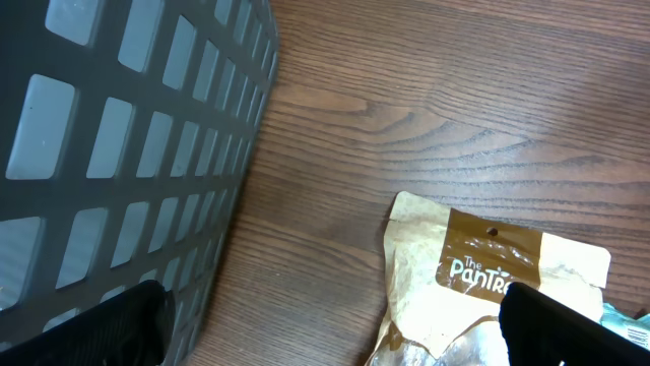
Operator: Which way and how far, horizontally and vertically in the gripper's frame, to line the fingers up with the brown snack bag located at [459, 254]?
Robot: Move the gripper 3.9 inches right and 3.2 inches down.
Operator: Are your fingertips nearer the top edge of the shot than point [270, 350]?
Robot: Yes.
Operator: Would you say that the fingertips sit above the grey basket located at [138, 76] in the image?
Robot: No.
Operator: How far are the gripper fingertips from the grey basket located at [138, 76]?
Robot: Distance is 3.8 inches.
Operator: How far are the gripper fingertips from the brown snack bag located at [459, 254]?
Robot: Distance is 7.0 inches.
